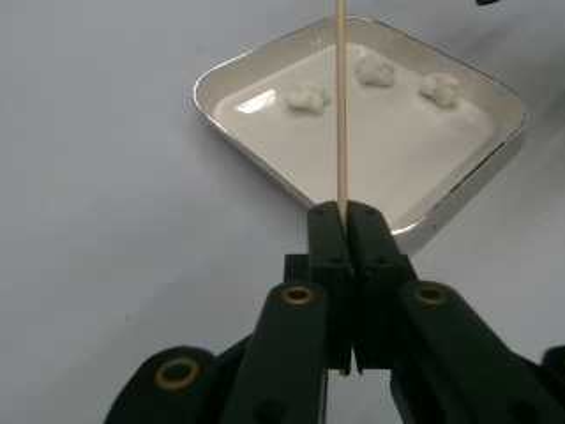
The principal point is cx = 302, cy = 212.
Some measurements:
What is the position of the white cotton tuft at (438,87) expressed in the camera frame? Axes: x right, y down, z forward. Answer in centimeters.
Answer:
[8.3, -7.6, 23.3]
